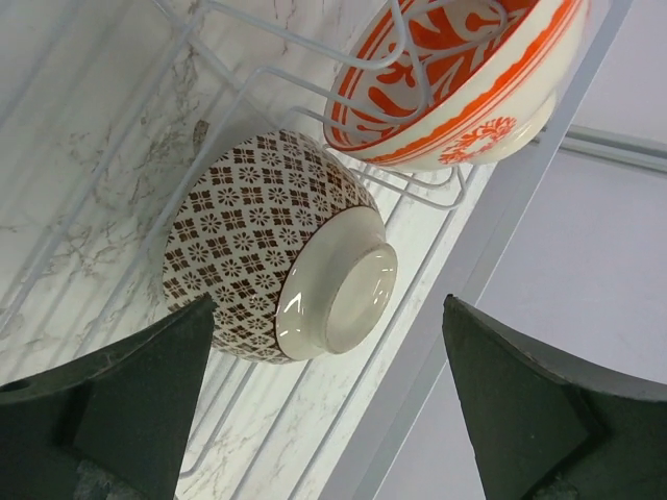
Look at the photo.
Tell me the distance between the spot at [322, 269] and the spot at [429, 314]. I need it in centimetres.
45.2
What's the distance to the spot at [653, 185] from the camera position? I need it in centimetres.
50.4
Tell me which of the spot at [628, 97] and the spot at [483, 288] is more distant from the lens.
spot at [628, 97]
